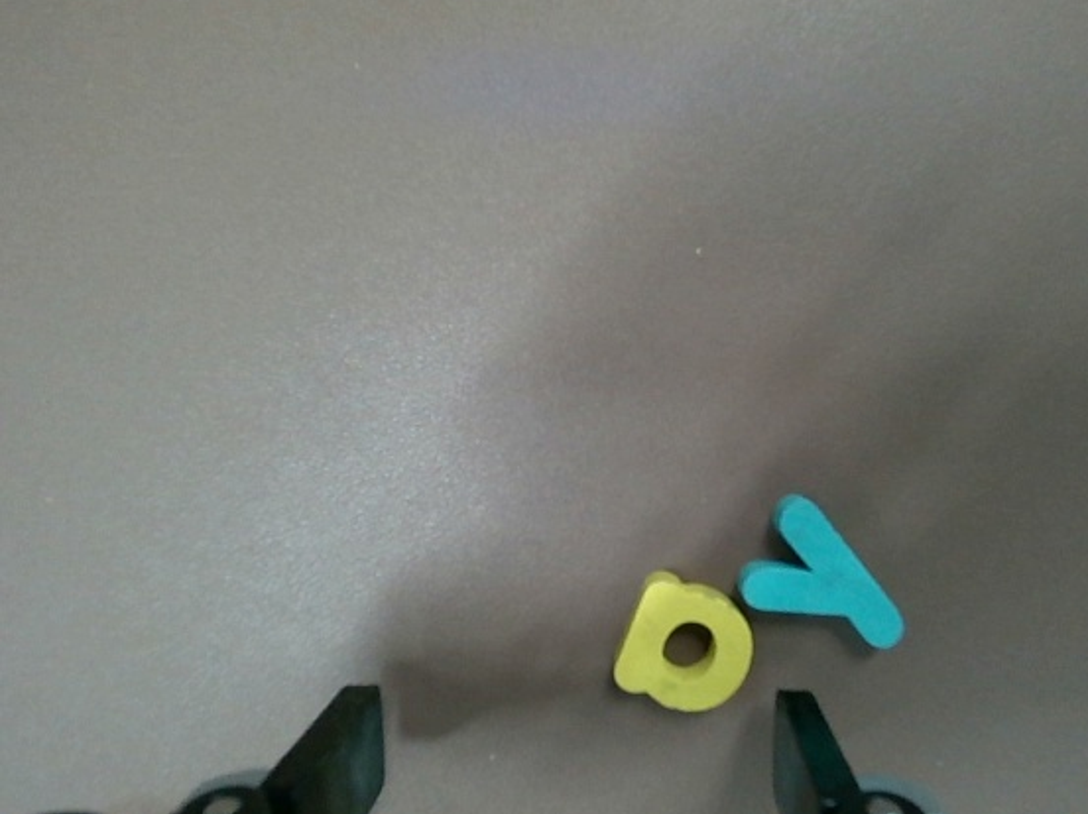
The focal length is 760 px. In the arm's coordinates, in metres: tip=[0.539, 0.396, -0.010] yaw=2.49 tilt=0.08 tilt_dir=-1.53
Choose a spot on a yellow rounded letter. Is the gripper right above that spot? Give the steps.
Yellow rounded letter: pixel (683, 645)
Where the gripper would land: (584, 714)
Offset right in the picture ≈ 0.021 m
Offset up in the picture ≈ 0.016 m
Picture right, in the arm's axes = (cos(yaw), sin(yaw)) = (cos(2.49), sin(2.49)) = (-0.795, 0.606)
Picture up, in the arm's axes = (-sin(yaw), cos(yaw)) = (-0.606, -0.795)
Move = offset right × picture right + offset up × picture up = 0.021 × (-0.795, 0.606) + 0.016 × (-0.606, -0.795) = (-0.026, 0.000) m
Target = tip + move = (0.539, 0.396) + (-0.026, 0.000) = (0.513, 0.396) m
Distance to move = √((-0.026)² + 0.000²) = 0.026 m
Lined up (within 0.02 m)? 0.026 ≥ 0.02, so no
